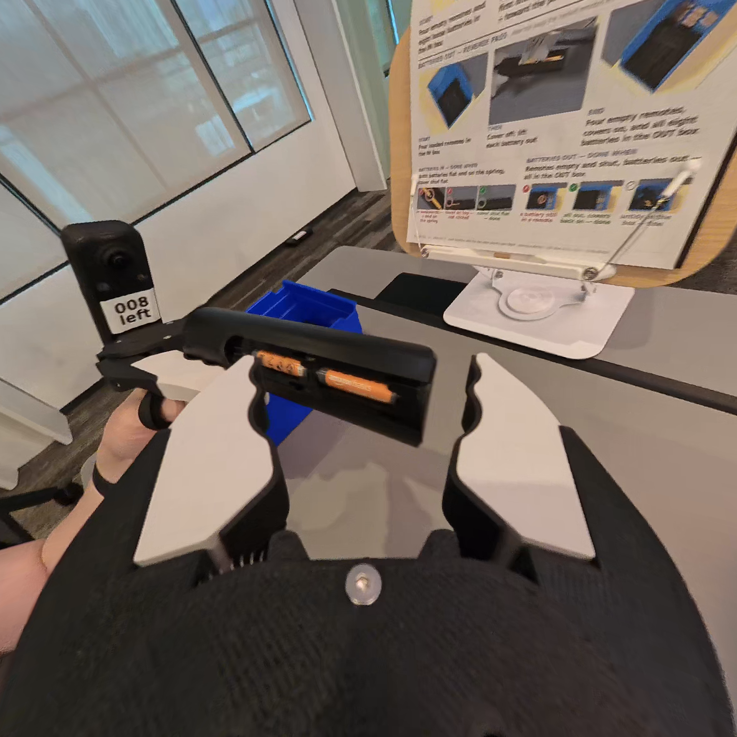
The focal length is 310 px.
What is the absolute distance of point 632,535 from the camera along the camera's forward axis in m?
0.061

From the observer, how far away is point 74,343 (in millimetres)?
2205

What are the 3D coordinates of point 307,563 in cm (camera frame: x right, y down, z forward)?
(-1.0, 3.3, 5.3)

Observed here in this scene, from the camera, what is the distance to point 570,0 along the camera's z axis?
0.237 metres

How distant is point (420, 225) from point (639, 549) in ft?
1.366

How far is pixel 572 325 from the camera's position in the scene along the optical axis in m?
0.421

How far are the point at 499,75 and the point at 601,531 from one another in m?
0.386

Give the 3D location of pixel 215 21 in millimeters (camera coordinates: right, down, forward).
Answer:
(-1115, -2525, 2249)

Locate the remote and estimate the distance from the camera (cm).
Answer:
(319, 347), 14.9 cm

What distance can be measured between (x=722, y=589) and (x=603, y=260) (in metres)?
0.273

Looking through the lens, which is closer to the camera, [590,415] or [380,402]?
[380,402]

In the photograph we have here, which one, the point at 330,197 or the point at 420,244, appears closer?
the point at 420,244

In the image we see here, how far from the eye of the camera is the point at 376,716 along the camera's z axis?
0.125ft

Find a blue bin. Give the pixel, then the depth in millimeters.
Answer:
[319,315], 572 millimeters

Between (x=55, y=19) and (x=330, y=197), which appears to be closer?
(x=55, y=19)

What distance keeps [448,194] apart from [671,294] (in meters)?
0.323

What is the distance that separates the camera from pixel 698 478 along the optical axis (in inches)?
10.84

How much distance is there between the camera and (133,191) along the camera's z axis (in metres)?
2.230

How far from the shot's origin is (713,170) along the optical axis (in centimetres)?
22.3

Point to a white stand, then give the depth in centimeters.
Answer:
(538,311), 44.9 centimeters
